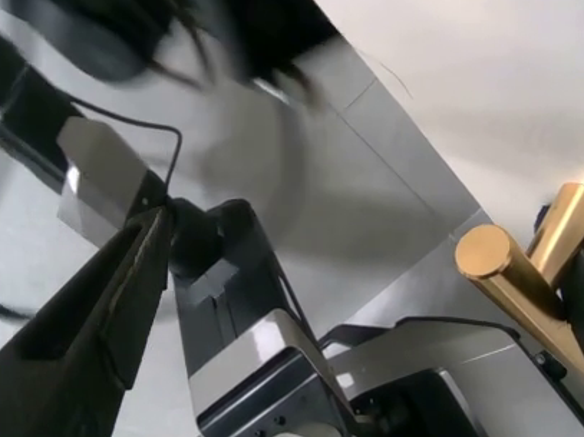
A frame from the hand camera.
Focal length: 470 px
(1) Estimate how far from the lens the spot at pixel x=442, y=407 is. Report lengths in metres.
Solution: Around 0.54 m.
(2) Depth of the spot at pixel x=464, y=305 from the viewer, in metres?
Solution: Around 0.84 m.
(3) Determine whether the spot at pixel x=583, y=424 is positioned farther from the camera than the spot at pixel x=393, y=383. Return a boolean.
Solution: False
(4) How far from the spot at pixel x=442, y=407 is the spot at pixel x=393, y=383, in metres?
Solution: Around 0.08 m.
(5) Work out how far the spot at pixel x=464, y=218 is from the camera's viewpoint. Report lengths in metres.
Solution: Around 0.89 m.
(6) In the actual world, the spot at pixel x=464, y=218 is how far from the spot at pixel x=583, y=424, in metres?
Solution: Around 0.48 m.
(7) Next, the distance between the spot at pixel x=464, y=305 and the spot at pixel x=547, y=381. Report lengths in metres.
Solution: Around 0.33 m.
